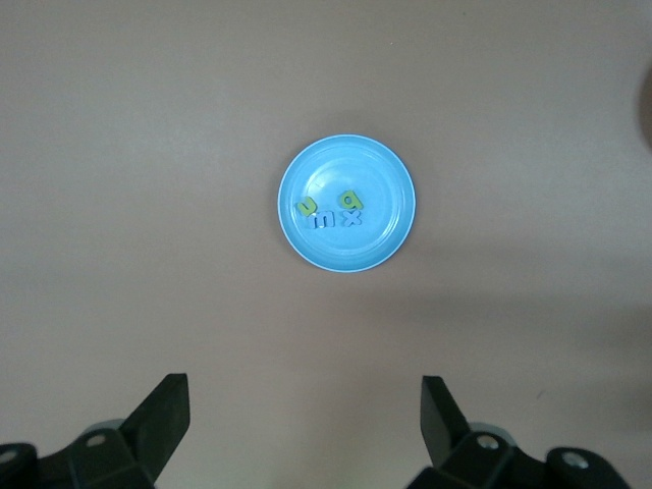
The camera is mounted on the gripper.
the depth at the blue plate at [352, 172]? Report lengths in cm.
I'd say 59 centimeters.
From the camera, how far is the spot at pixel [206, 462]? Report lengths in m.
It's roughly 0.66 meters from the lens.
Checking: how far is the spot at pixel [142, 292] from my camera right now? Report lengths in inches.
It's roughly 24 inches from the lens.
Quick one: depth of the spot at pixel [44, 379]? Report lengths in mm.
Its depth is about 639 millimeters.
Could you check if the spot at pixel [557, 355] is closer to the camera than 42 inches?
yes
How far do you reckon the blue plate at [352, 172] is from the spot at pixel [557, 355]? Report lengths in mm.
Roughly 444 millimeters.
